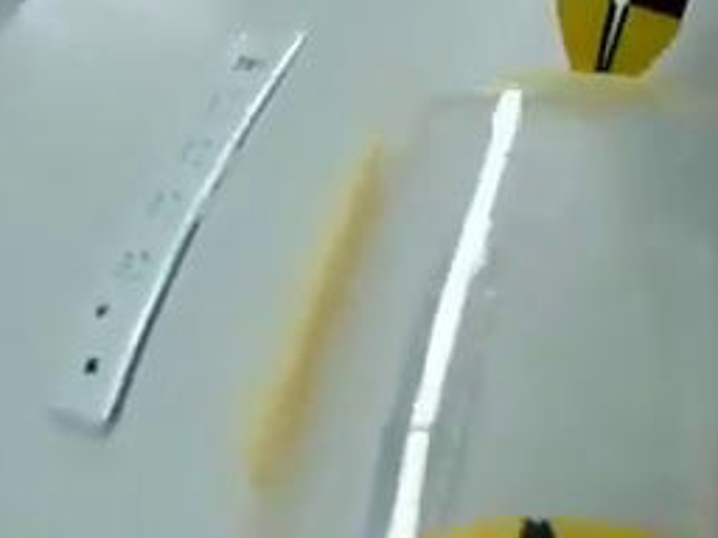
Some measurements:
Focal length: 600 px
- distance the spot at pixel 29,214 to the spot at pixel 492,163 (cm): 34.5
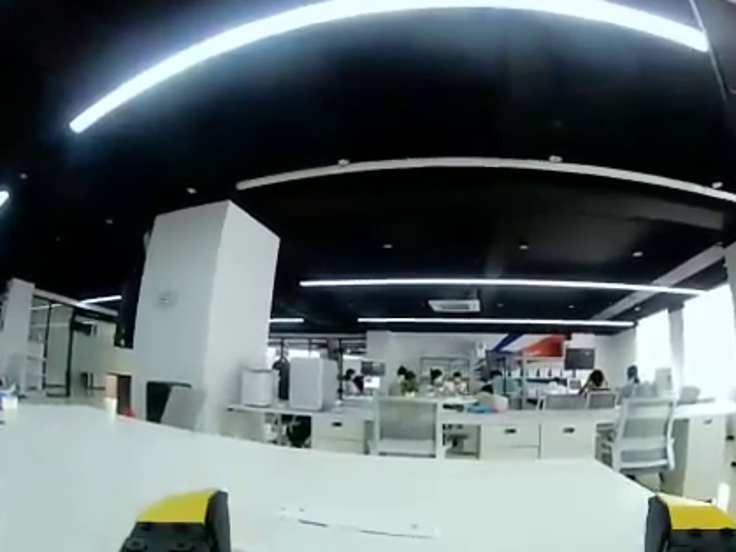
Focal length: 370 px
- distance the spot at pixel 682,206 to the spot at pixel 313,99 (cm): 354.4
